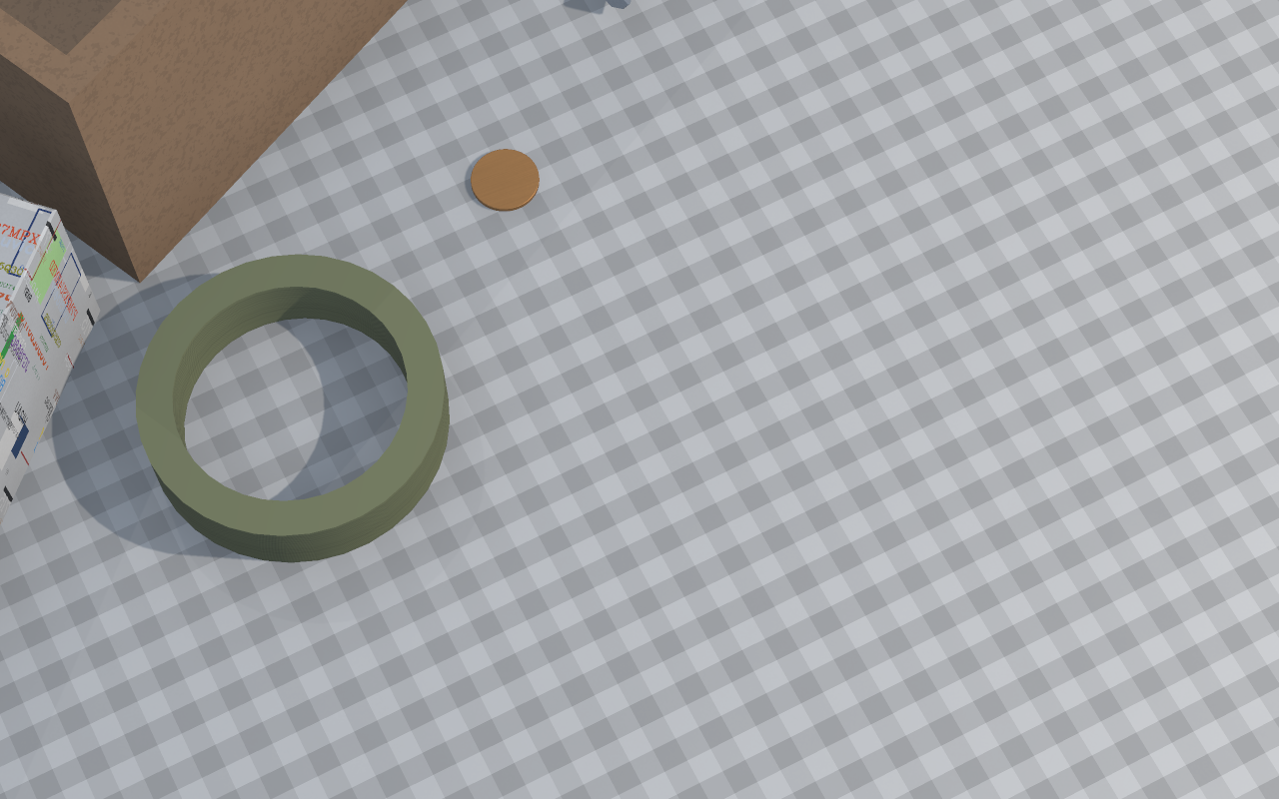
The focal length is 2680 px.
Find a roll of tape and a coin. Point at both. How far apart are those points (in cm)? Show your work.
Roll of tape: pixel (252, 309), depth ≈ 88.8 cm
Coin: pixel (505, 180), depth ≈ 92.1 cm
Gap in the image plane ≈ 9.4 cm
Depth gap = 92.1 - 88.8 = 3.3 cm
Distance = √(gap in the image plane² + depth gap²) = √(9.4² + 3.3²) = 10.0 cm
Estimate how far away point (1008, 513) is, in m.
0.871
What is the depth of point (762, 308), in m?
0.902
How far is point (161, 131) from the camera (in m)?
0.857
